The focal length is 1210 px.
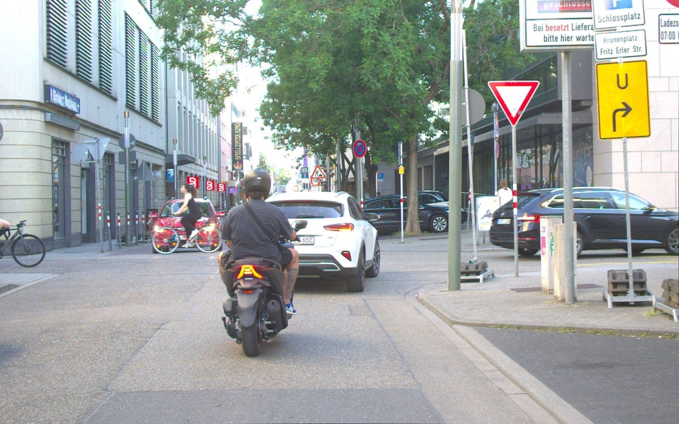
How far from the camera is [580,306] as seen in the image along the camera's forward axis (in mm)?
14476

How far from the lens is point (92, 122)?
41.1 meters

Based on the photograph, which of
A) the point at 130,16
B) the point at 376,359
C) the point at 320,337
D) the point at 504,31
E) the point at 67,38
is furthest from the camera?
the point at 130,16

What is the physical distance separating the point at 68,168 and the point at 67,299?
21974 mm

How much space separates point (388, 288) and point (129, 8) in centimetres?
3513

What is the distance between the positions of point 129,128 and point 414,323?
3792 cm

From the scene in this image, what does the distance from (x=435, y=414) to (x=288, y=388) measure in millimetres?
1487

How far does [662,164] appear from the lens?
3778 centimetres

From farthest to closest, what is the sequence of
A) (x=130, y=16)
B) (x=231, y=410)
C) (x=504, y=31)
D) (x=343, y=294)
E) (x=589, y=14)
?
(x=130, y=16)
(x=504, y=31)
(x=343, y=294)
(x=589, y=14)
(x=231, y=410)

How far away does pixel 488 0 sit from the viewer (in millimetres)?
33345

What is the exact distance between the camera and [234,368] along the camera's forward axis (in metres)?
10.4

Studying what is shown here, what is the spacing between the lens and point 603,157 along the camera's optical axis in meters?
40.3

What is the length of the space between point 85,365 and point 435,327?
460 centimetres

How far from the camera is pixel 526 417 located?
8450mm

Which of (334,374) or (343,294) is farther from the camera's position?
(343,294)

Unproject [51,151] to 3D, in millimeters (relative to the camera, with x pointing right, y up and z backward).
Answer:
(-8160, 1589, -34650)

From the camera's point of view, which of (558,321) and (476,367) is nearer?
(476,367)

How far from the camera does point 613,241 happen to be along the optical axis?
82.1 ft

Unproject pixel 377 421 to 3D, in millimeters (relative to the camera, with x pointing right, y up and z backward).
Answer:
(266, -1421, -8108)

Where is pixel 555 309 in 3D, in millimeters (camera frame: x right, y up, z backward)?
(2627, -1218, -14625)

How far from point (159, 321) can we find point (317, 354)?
3.31 meters

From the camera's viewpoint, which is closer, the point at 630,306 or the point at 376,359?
the point at 376,359

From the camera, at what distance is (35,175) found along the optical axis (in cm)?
3398
